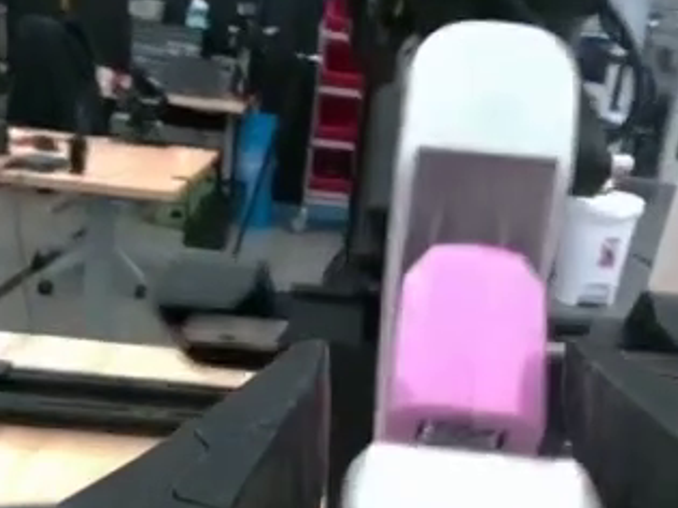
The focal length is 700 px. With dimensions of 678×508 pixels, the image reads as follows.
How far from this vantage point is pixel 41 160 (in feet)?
6.767

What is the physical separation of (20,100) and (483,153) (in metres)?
3.435

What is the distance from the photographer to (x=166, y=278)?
21.3 centimetres

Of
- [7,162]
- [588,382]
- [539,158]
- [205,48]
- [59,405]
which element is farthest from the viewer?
[205,48]

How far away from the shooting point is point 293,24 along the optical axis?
4825 millimetres

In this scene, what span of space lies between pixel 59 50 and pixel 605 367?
3.426 meters

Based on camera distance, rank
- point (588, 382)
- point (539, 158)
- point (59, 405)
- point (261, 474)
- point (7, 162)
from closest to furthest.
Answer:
point (261, 474) < point (588, 382) < point (539, 158) < point (59, 405) < point (7, 162)

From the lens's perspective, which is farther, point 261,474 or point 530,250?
point 530,250

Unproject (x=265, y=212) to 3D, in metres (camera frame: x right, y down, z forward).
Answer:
(-0.465, -0.273, 4.594)

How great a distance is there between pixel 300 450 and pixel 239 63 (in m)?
4.740

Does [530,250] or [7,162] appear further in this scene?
[7,162]

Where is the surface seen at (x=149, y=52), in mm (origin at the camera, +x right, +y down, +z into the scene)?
(-1258, -1349, 4763)

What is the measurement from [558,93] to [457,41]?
0.066 ft

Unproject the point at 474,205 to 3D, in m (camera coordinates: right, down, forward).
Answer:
(0.024, -0.008, 0.120)

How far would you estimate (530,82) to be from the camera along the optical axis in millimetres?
117

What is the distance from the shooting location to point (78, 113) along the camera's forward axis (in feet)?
10.207

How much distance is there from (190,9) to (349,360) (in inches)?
197.27

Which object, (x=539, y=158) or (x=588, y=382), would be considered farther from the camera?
(x=539, y=158)

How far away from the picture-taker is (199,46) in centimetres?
482.5

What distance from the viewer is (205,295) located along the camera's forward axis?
20.9 centimetres

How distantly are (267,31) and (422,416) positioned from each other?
488.8 cm

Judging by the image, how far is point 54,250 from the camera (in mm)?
3769

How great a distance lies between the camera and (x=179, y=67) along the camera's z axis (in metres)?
4.500
